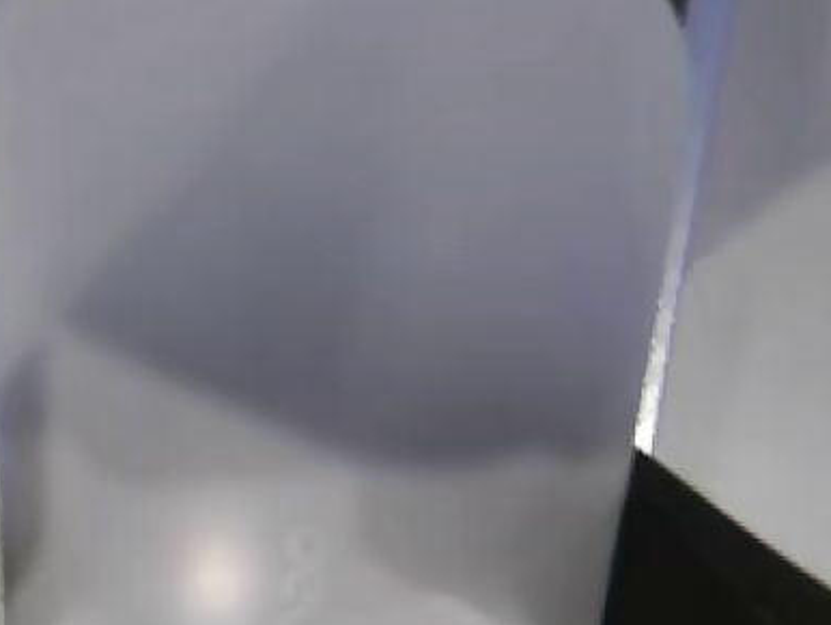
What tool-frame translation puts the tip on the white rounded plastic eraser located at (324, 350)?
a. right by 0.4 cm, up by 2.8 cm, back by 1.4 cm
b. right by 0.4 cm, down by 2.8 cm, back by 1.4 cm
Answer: a
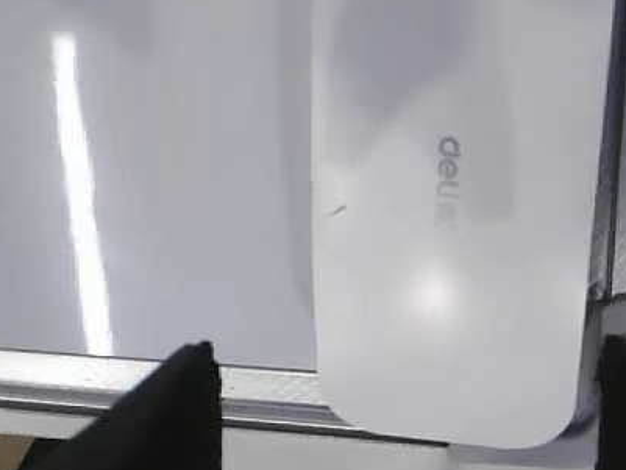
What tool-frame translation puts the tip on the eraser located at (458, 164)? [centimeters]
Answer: right by 1.2 cm, up by 1.9 cm, forward by 5.2 cm
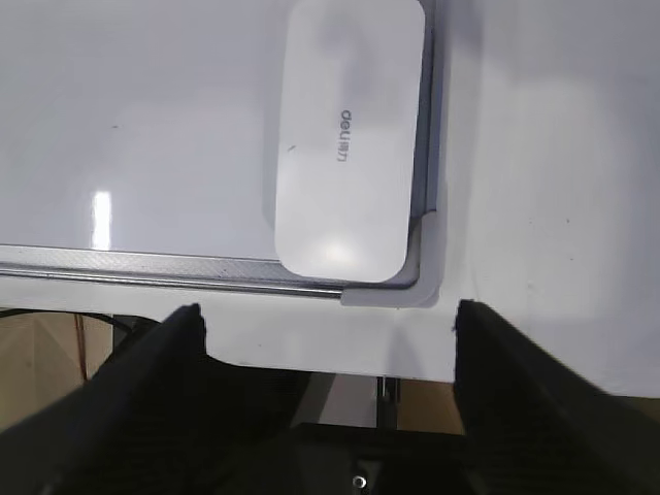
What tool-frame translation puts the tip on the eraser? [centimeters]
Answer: right by 1.2 cm, up by 1.7 cm, forward by 11.8 cm
